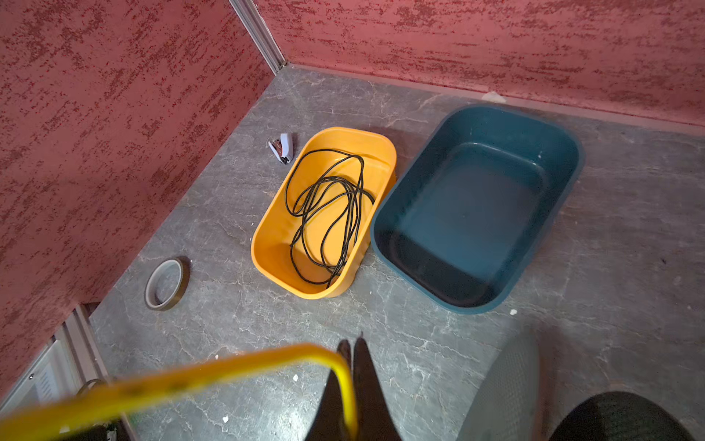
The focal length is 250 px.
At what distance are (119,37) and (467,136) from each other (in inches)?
25.24

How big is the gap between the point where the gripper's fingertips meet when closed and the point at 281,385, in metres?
0.311

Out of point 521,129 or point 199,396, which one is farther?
point 199,396

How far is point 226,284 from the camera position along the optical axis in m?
0.440

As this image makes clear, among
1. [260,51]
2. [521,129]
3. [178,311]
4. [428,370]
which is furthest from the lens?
[260,51]

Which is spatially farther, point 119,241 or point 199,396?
point 119,241

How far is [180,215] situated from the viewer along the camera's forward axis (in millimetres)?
559

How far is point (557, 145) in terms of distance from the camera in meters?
0.298

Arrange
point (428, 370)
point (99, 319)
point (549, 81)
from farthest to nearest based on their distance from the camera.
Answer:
point (99, 319) > point (549, 81) > point (428, 370)

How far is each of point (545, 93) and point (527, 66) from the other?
53 mm

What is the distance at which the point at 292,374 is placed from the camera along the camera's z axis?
341 mm

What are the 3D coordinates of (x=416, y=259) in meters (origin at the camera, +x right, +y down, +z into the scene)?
(0.094, 0.059, 0.345)

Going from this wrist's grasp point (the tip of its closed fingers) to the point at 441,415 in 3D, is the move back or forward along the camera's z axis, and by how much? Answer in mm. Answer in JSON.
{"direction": "forward", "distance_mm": 177}

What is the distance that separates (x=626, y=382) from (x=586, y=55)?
35.3cm

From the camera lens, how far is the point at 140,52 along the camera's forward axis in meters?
0.488

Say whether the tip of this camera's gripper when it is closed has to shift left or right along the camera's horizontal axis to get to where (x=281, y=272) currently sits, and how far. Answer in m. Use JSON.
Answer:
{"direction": "left", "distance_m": 0.102}

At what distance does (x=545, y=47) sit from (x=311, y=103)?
421 mm

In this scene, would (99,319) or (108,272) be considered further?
(108,272)

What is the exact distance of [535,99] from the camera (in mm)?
387

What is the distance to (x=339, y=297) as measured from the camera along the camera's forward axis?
1.189 feet

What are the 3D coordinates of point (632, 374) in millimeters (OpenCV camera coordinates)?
(272, 143, 237)

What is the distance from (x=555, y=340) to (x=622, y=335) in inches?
2.28

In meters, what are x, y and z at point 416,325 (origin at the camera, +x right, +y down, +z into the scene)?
(0.086, 0.132, 0.315)

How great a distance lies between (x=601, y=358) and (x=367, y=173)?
0.347 m

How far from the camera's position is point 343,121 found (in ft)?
1.666

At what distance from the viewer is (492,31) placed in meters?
0.355

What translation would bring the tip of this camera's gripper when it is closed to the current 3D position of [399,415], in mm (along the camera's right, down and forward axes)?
(60, 166, 189)
